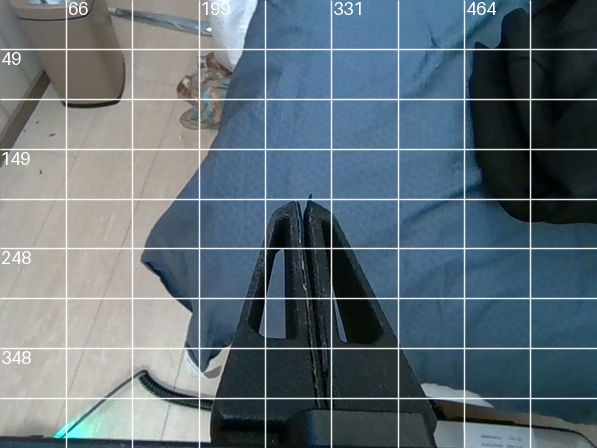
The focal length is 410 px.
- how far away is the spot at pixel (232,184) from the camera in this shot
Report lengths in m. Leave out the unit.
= 0.340
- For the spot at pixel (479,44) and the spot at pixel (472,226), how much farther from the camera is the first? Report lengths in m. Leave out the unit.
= 0.079
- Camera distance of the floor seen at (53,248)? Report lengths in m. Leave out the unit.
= 0.706
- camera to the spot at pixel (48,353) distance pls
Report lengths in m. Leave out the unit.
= 0.623
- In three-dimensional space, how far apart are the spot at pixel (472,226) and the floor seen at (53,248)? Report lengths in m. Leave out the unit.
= 0.693
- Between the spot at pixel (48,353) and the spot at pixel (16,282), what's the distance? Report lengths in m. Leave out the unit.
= 0.145
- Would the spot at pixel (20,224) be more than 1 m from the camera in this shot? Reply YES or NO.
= NO
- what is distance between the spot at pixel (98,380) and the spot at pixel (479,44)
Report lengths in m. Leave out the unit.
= 0.682
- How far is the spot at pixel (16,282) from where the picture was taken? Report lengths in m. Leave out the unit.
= 0.668
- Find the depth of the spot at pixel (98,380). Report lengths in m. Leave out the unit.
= 0.618
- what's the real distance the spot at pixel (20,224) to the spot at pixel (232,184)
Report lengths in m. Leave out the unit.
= 0.601
